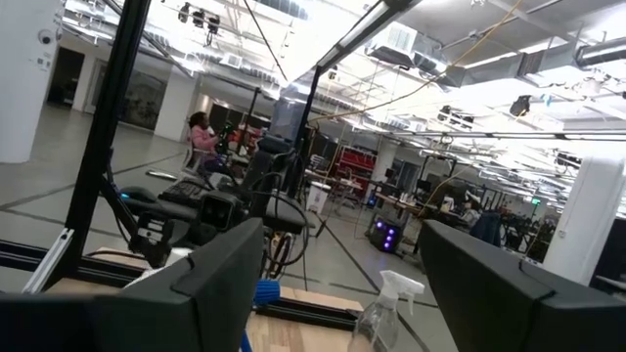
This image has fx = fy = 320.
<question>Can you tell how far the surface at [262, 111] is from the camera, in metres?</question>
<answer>around 5.45 meters</answer>
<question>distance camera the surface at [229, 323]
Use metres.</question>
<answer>around 0.08 meters</answer>
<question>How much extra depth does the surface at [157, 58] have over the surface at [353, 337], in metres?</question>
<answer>around 4.82 meters</answer>
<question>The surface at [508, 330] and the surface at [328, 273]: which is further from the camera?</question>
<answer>the surface at [328, 273]</answer>
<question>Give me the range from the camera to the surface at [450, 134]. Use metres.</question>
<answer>around 5.50 meters</answer>
